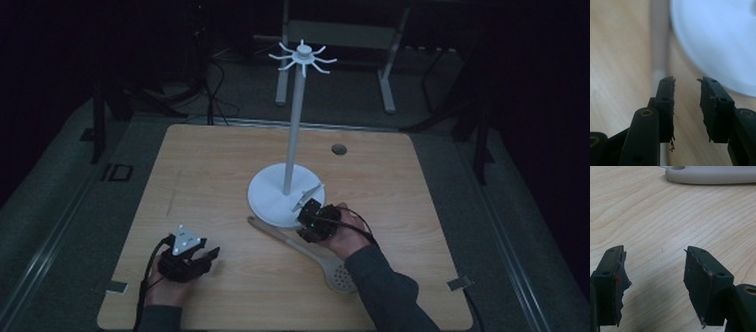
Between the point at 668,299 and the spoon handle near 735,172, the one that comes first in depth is the point at 668,299.
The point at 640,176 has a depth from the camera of 19.2 centimetres.
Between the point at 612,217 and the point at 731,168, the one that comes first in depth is the point at 612,217.
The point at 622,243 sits 14.3 centimetres from the camera.
